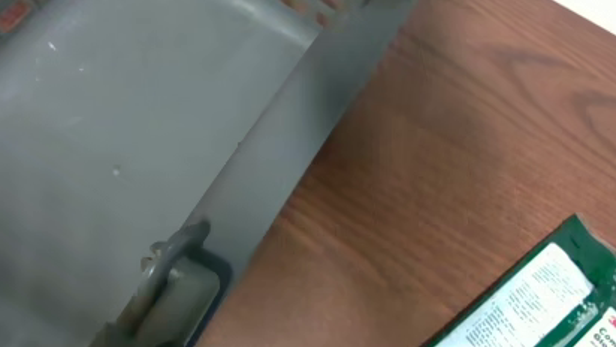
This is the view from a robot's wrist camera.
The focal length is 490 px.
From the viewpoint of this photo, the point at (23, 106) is 39.7 centimetres away.
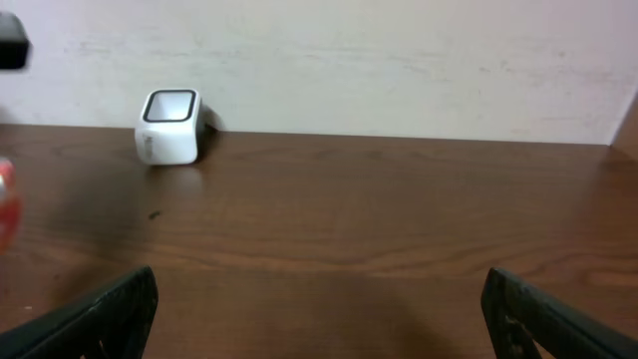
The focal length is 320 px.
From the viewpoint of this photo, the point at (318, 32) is 52.7 centimetres away.
